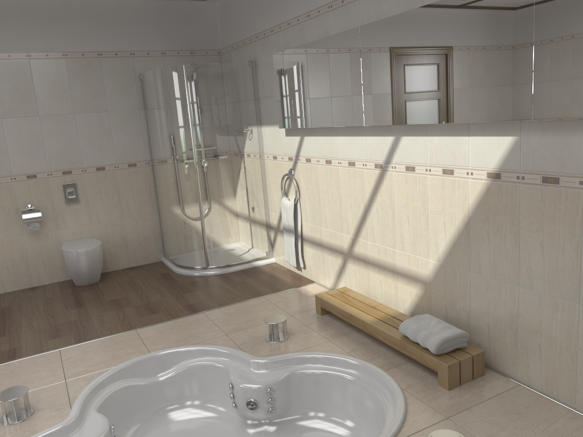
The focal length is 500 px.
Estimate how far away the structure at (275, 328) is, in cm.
326.3
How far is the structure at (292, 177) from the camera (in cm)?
436.4
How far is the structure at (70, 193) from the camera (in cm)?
482.9
